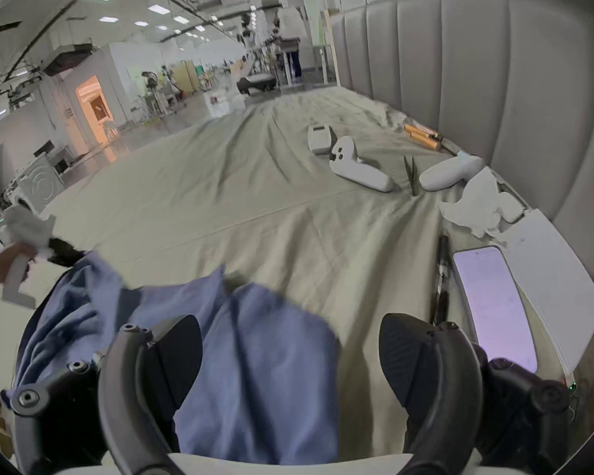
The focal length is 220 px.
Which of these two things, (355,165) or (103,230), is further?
(103,230)

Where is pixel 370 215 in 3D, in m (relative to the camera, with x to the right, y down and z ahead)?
(0.100, -0.029, 0.286)

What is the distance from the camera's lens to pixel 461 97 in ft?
0.945

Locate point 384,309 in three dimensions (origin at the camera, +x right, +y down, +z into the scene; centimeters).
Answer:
(8.7, 7.3, 20.1)

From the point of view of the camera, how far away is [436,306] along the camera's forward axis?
187 mm

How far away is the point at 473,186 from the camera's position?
0.229 metres

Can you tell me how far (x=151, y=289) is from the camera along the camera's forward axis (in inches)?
10.26

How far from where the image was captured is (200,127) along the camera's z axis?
73.8 cm

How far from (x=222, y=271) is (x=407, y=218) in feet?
0.817

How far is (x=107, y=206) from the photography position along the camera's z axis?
0.466 meters

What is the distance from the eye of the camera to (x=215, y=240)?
305 mm

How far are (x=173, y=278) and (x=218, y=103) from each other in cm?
443.1

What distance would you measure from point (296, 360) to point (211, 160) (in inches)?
19.24

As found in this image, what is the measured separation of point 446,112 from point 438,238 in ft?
1.053

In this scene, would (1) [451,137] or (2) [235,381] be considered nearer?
(2) [235,381]

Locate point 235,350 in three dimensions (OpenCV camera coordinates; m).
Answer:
(-0.054, 0.103, 0.178)

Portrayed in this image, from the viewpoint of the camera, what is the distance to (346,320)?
0.197 m

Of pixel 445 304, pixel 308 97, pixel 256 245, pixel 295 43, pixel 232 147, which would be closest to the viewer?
pixel 445 304

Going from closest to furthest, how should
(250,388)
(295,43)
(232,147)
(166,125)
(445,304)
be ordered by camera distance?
1. (250,388)
2. (445,304)
3. (232,147)
4. (295,43)
5. (166,125)

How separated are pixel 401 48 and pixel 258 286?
0.609 m

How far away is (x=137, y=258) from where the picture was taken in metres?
0.308

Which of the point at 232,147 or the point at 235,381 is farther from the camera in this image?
the point at 232,147

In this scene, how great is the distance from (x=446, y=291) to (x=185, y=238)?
1.191ft
